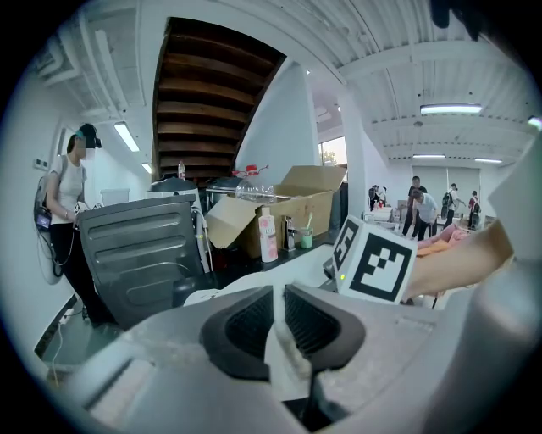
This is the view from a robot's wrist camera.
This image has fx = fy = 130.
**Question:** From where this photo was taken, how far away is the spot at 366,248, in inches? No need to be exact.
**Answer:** Somewhere near 4 in.

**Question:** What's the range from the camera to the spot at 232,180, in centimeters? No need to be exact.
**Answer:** Estimated at 137 cm.

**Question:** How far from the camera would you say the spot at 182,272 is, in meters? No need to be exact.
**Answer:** It's 0.45 m away.

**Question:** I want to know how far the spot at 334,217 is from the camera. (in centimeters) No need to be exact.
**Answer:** Close to 142 cm.

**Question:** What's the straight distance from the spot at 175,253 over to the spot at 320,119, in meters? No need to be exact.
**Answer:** About 5.47 m, straight-line.

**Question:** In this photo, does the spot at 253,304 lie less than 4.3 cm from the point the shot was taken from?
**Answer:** No.

